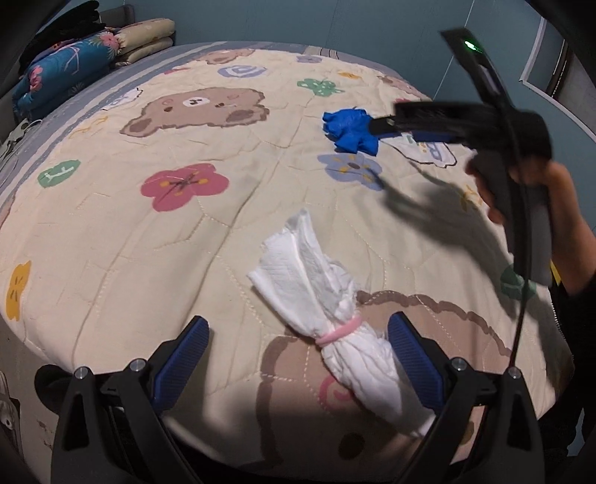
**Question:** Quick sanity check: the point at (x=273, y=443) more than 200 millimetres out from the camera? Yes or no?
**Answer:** no

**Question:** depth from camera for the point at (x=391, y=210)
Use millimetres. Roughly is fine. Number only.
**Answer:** 202

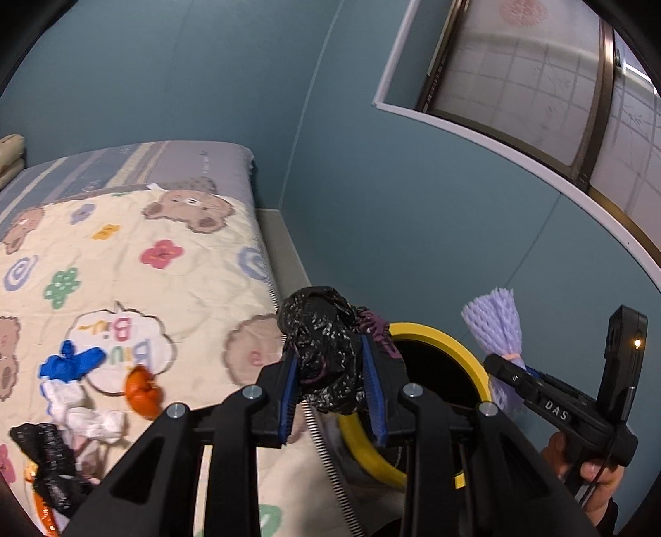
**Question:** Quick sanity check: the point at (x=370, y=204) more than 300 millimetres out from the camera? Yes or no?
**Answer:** yes

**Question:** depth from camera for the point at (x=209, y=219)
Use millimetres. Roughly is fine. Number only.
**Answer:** 505

